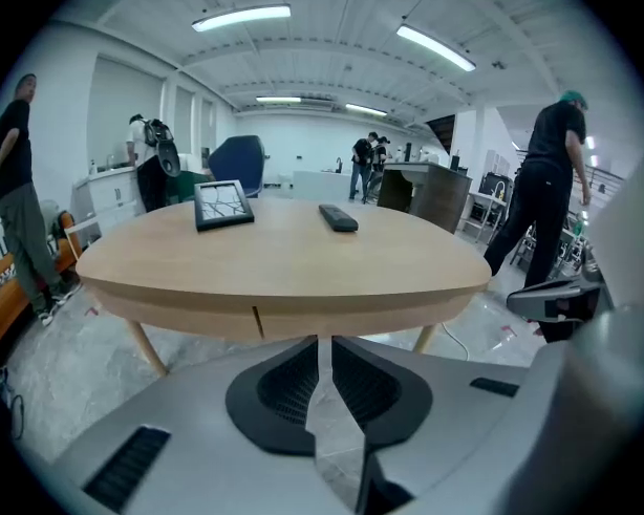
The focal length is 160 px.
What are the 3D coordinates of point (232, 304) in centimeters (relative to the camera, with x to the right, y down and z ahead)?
(-8.7, 4.6, 13.8)

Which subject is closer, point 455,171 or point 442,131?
point 455,171

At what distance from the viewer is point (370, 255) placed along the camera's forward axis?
8.71 inches

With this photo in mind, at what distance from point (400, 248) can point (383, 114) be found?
5866 millimetres

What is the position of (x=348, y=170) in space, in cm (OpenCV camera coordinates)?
(91.2, -300.3, 497.5)

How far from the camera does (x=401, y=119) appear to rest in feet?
12.246

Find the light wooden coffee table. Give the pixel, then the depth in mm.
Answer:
(283, 261), 189 mm

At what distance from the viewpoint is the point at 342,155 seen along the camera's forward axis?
15.594 feet

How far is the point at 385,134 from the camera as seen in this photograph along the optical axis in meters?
4.331

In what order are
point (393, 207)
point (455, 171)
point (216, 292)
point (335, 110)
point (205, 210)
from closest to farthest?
point (216, 292)
point (205, 210)
point (455, 171)
point (393, 207)
point (335, 110)

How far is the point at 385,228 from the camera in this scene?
346 mm

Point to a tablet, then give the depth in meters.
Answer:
(223, 205), 0.292 meters

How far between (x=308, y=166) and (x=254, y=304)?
225.79 inches

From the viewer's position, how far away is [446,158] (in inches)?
161.05

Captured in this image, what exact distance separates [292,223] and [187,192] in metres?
2.887

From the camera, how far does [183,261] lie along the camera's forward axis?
16.5cm

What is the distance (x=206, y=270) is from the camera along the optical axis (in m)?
0.158

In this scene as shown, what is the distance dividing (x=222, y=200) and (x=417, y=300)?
0.392 meters

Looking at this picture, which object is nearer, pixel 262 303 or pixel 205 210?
pixel 262 303

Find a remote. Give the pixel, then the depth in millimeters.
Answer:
(338, 217), 296 millimeters
